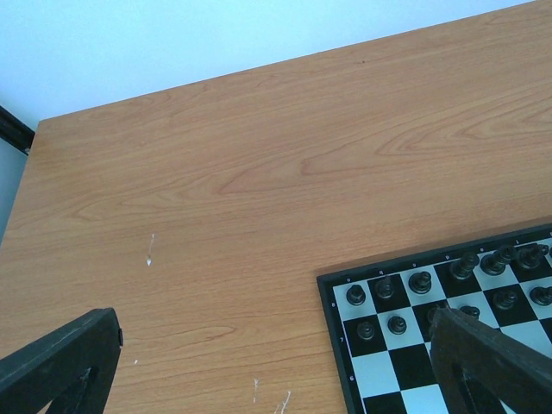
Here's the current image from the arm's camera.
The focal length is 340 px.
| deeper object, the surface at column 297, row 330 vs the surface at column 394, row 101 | The surface at column 394, row 101 |
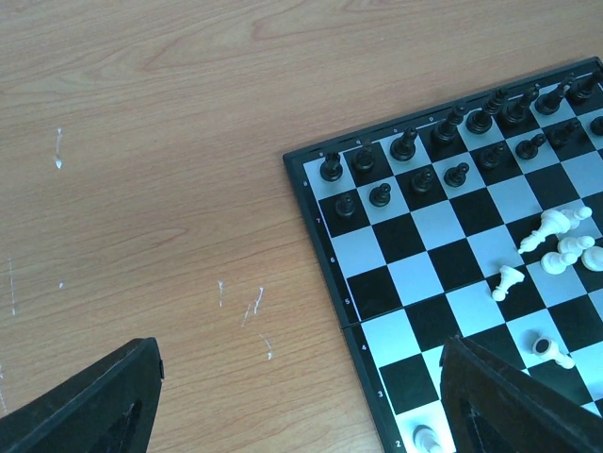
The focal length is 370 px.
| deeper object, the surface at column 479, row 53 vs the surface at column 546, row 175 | The surface at column 479, row 53 |
